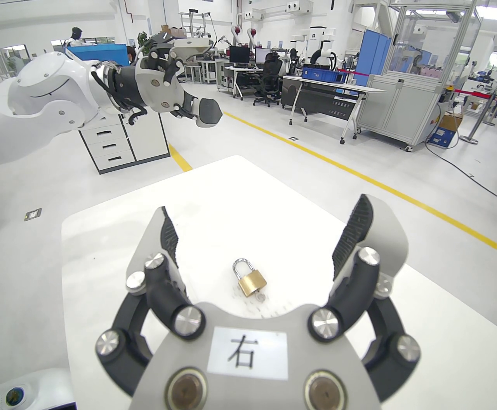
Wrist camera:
A gripper closing on the padlock needs an opening of about 39 mm.
The distance from the camera to the padlock is 338 mm.
